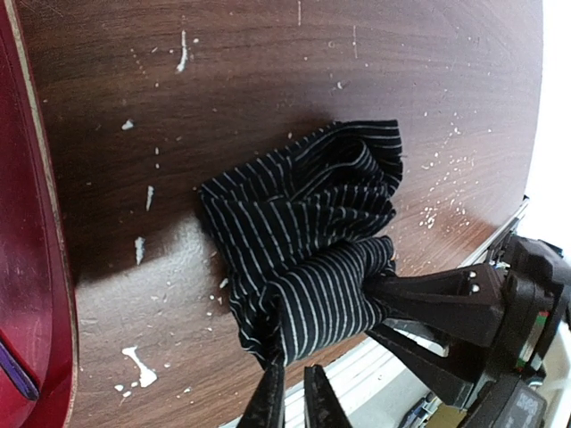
jaw alignment to the fabric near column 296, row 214	left: 1 millimetre, up: 37 millimetres
the fabric approach depth from fingertips	53 millimetres
